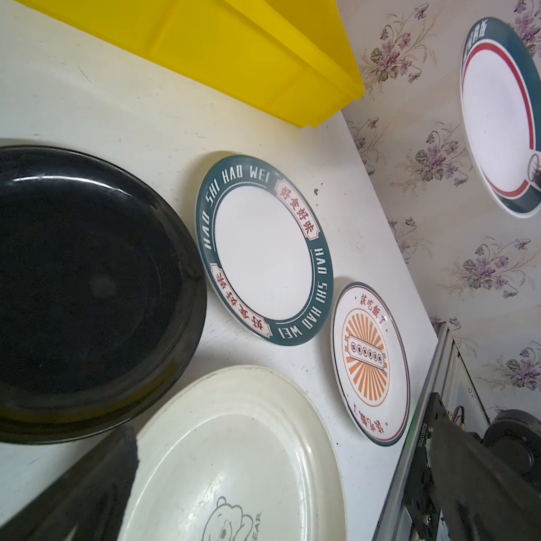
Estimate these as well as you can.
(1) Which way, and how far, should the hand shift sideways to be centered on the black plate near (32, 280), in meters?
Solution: The left/right displacement of the black plate near (32, 280) relative to the tool tip is 0.132 meters to the left.
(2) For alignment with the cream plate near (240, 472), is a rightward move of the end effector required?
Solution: No.
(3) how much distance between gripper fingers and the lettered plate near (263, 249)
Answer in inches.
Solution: The Euclidean distance from the gripper fingertips to the lettered plate near (263, 249) is 8.7 inches.
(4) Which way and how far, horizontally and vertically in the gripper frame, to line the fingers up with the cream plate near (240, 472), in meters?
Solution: Aligning the claw with the cream plate near (240, 472) in the tool frame takes 0.032 meters to the left and 0.131 meters down.
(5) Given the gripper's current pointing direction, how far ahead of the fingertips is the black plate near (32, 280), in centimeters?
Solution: To be level with the black plate near (32, 280), the gripper must still advance 8.0 centimeters.
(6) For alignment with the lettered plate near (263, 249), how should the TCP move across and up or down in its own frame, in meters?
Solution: The sideways and vertical offset from the gripper's axis to the lettered plate near (263, 249) is 0.020 meters to the left and 0.033 meters down.
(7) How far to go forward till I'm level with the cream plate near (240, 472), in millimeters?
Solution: Moving straight along its axis, the tool tip reaches the level of the cream plate near (240, 472) after 71 millimeters.
